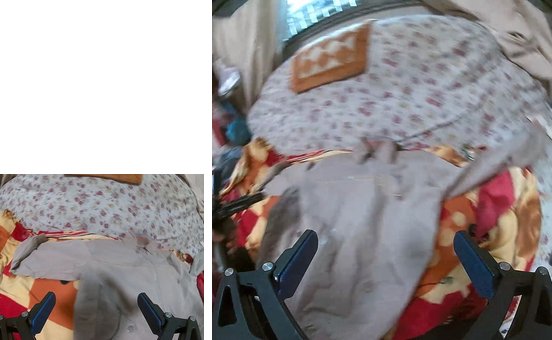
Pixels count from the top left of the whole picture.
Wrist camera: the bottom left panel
**i need the depth for the point at (77,291)
[inches] A rough figure will do. Reply in plain English.**
That's 8 in.

**Please give distance of the floral bedsheet at (97,208) from the large grey button-front shirt at (130,277). [inches] A rough figure will do. Reply in plain English.**
The distance is about 13 in.

**Guess how far the large grey button-front shirt at (130,277) is from the lens. [inches] A rough figure will do. Reply in plain English.**
Roughly 10 in from the viewpoint.

**distance camera the floral bedsheet at (97,208)
[inches] A rough figure will do. Reply in plain English.**
17 in from the camera.

**The point at (37,237) from the point at (114,298), distance in inches? A rough figure will do. Reply in plain English.**
It comes to 13 in.

**Check which of the point at (141,261) and the point at (114,300) is farther from the camera. Reply in plain English.**
The point at (141,261) is the farther one.

